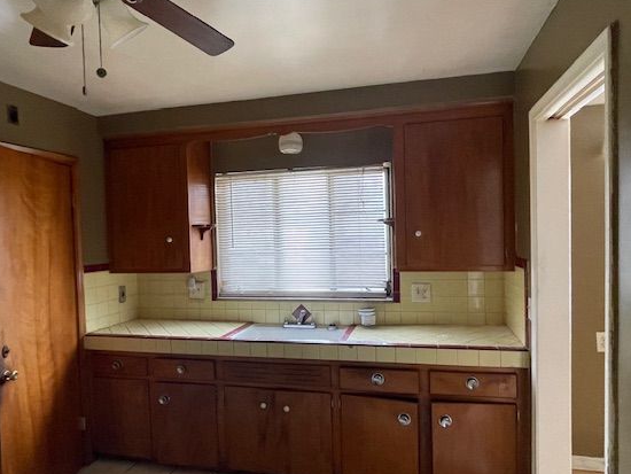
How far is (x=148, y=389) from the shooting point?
253cm

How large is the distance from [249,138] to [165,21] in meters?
1.47

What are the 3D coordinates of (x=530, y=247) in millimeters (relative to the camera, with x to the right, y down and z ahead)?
(1041, 51, 1882)

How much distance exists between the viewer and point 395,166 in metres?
2.35

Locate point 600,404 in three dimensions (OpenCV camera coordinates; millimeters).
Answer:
(1771, 1040, 2372)

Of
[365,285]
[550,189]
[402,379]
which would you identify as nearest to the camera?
[550,189]

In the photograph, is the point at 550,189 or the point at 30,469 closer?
the point at 550,189

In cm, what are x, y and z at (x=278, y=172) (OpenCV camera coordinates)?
(-27, -46, 291)

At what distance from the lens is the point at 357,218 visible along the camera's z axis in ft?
9.16

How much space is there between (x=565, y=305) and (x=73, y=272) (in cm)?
280

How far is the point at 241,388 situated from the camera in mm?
2365

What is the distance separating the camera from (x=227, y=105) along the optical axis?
256 cm

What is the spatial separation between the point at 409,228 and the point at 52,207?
83.4 inches

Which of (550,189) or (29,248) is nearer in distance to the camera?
(550,189)

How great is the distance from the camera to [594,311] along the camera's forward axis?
2.36 metres

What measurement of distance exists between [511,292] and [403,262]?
68cm

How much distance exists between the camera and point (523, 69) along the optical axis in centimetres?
196

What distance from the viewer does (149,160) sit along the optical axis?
2.75 metres

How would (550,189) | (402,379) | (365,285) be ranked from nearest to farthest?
(550,189) < (402,379) < (365,285)

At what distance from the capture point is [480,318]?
8.30 ft

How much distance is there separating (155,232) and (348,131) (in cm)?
148

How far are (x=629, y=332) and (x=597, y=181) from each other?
175cm
